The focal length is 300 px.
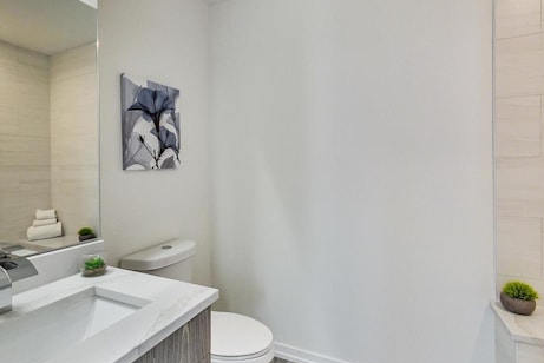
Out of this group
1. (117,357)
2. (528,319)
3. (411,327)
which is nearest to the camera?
(117,357)

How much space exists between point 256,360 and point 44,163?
1.17 m

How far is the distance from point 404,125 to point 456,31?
53 centimetres

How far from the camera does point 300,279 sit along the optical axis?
1.95 meters

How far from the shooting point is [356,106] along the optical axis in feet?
5.71

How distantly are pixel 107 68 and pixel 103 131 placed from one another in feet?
0.98

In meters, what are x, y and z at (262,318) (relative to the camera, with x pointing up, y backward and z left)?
(-0.94, -2.08, 0.07)

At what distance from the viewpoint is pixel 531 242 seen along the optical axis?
4.82 feet

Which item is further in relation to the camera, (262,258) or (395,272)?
(262,258)

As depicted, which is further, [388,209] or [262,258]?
[262,258]

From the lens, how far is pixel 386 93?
1671mm

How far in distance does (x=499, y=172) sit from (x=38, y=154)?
2.04 meters

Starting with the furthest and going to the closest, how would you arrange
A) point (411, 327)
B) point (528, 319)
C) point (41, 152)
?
1. point (411, 327)
2. point (528, 319)
3. point (41, 152)

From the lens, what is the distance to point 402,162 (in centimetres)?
166

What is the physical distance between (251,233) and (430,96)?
4.52 ft

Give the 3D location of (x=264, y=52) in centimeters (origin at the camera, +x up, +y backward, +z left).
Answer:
(87, -195, 5)

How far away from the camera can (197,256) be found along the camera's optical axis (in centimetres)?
206

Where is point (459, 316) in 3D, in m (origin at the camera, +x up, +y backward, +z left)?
(-0.70, -1.61, -0.98)

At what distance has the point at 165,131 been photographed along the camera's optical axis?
5.57 feet

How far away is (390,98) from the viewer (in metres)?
1.67

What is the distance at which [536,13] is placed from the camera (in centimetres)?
139

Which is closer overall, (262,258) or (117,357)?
(117,357)

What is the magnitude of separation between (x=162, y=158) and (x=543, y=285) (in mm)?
2040
